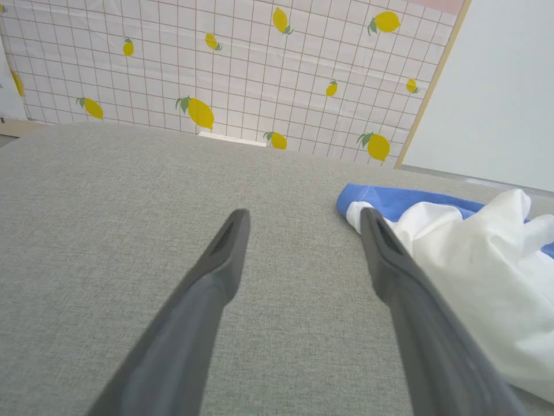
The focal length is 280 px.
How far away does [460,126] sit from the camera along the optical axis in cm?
101.8

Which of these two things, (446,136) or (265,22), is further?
(446,136)

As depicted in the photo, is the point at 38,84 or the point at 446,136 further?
the point at 446,136

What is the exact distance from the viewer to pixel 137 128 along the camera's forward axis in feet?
1.37

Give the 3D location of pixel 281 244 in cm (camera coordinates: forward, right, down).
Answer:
(24.7, 0.5, 3.2)

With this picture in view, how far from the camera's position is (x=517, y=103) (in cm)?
94.9

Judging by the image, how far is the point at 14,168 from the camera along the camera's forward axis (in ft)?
0.97

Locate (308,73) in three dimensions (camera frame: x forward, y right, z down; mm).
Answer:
(793, 91, -391)

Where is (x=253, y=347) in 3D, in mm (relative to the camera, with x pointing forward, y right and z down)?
(178, -14, 86)

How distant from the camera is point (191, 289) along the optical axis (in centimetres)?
7.4

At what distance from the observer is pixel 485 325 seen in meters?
0.17

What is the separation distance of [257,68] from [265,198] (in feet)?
2.08

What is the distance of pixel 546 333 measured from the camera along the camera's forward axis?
15.3cm

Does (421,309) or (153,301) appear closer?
(421,309)

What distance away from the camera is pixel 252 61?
0.78m

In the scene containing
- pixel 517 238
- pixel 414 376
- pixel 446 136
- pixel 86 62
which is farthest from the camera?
pixel 446 136

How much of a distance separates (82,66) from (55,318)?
0.91 m

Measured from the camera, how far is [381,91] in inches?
31.80

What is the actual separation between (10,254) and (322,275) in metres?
0.23

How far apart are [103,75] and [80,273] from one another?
852 millimetres

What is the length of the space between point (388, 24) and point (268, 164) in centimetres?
62.9

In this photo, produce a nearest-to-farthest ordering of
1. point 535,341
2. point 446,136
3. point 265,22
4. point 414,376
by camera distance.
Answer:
point 414,376
point 535,341
point 265,22
point 446,136

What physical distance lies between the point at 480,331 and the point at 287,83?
78.5 cm
